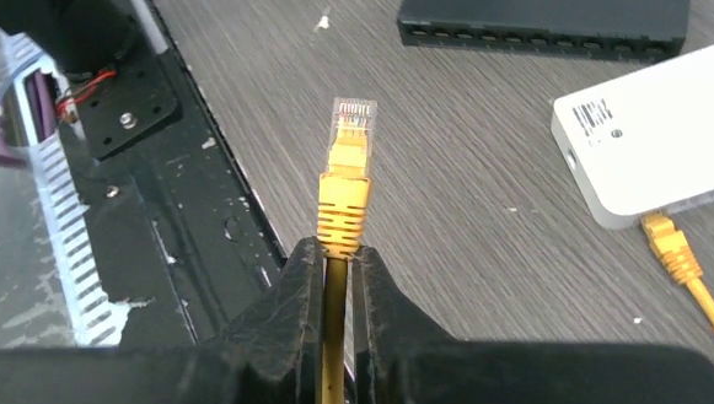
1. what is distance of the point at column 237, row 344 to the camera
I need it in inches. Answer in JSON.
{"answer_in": 3.1}
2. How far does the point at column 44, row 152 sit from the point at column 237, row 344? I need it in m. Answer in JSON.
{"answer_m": 0.374}
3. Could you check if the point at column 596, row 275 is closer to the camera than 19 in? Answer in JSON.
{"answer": true}
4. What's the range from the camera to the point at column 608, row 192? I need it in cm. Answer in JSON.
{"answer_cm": 24.7}
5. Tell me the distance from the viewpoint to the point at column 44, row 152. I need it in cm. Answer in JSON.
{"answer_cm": 38.3}
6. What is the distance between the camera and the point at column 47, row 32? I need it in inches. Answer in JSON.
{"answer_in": 13.5}
